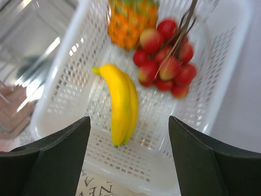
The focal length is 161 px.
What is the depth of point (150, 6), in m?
0.243
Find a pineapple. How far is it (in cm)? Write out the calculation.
Pixel: (130, 20)
Opposite edges: (108, 25), (155, 25)
Span in pixels = 155 - 108 = 47 px
True span ≈ 7.9 cm
Distance = focal length * true span / span in pixels = 161 * 7.9 / 47 = 27.1 cm
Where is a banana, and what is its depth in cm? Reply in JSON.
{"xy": [120, 102], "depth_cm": 27.1}
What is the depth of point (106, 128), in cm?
34.1
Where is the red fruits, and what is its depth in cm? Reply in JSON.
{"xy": [167, 61], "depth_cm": 24.9}
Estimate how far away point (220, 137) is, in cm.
31.5
